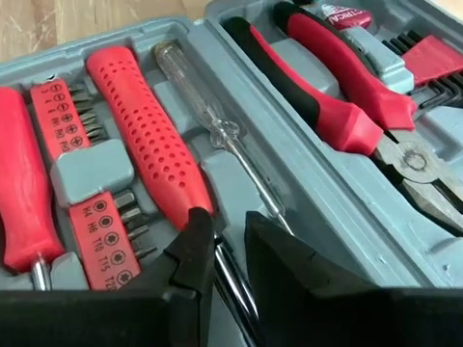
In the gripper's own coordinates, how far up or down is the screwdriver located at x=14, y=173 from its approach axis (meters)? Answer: The screwdriver located at x=14, y=173 is 0.016 m up.
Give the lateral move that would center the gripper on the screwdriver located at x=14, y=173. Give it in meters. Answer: Should be 0.080 m left.
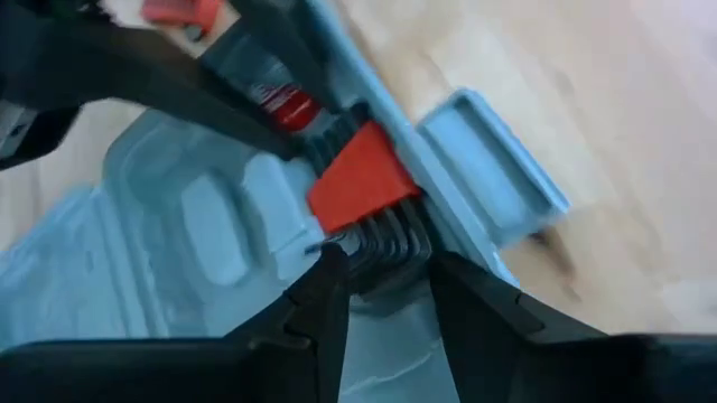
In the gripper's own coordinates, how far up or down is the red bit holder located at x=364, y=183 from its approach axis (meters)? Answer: The red bit holder located at x=364, y=183 is 0.020 m up.
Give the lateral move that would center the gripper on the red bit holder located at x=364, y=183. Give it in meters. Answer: Should be 0.009 m left.
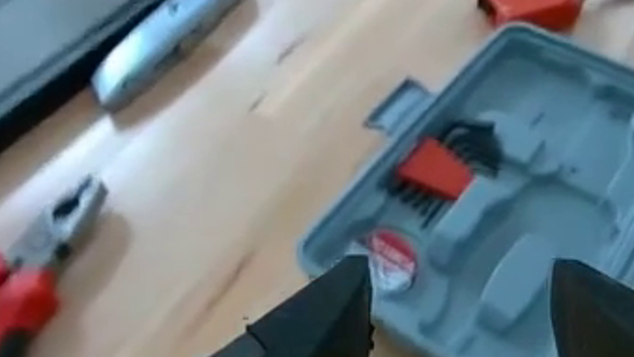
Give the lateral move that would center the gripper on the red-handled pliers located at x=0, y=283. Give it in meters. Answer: Should be 0.191 m left.
